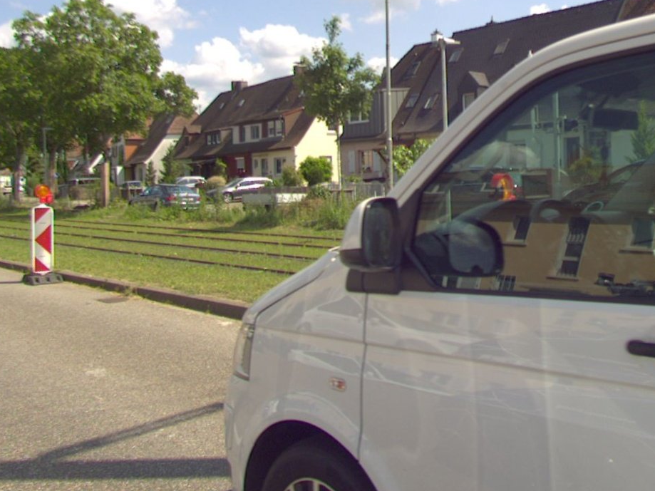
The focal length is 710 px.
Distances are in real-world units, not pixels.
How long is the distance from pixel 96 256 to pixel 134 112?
20929 millimetres

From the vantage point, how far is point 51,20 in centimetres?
3624

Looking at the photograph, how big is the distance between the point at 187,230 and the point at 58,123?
78.9ft

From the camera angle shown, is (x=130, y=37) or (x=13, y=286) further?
(x=130, y=37)

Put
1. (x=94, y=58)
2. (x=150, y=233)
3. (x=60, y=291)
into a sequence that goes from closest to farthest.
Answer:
(x=60, y=291) → (x=150, y=233) → (x=94, y=58)

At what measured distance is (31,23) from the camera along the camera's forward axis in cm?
3697

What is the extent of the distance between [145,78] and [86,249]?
22468 mm

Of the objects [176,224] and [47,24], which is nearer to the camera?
[176,224]

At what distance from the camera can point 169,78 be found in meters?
39.1

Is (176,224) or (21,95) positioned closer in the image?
(176,224)

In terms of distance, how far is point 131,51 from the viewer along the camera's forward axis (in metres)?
39.8

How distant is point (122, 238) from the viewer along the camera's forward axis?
23.3m

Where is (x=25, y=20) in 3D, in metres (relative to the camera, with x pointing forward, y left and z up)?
(36.93, 14.89, 10.98)

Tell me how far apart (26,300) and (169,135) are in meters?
65.5

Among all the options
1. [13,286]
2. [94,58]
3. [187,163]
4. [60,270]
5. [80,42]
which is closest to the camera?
[13,286]

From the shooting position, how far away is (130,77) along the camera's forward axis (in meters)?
37.0

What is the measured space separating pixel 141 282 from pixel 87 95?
107 ft

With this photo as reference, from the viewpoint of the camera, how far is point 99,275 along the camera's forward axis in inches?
480

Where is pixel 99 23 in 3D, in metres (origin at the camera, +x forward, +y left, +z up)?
(37.90, 11.70, 11.22)

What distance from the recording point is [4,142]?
59447 millimetres

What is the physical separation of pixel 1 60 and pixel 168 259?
35.9 metres

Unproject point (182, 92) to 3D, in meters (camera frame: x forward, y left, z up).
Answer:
(38.53, 7.57, 7.93)

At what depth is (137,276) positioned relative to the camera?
464 inches
